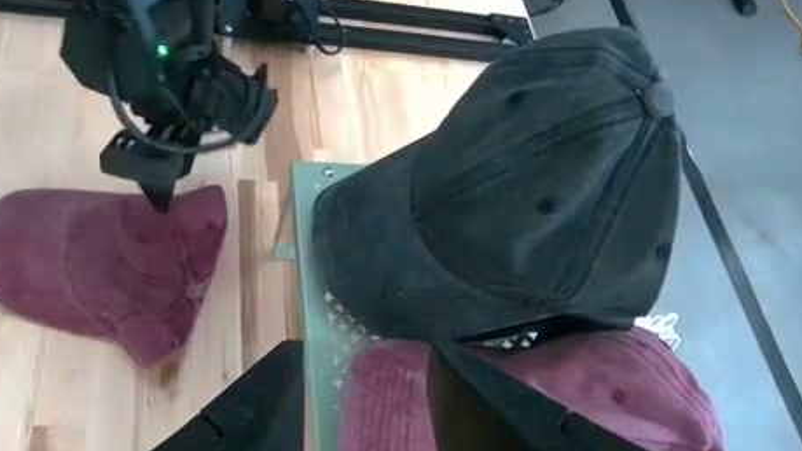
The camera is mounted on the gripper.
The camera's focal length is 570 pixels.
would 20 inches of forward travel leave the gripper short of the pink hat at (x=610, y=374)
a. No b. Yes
a
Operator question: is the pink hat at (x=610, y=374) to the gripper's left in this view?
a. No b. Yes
a
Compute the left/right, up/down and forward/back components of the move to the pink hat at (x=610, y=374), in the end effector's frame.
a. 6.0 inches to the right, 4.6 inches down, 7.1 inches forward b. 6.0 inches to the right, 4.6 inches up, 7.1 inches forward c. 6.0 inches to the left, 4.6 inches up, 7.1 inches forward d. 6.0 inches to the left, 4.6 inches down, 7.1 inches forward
a
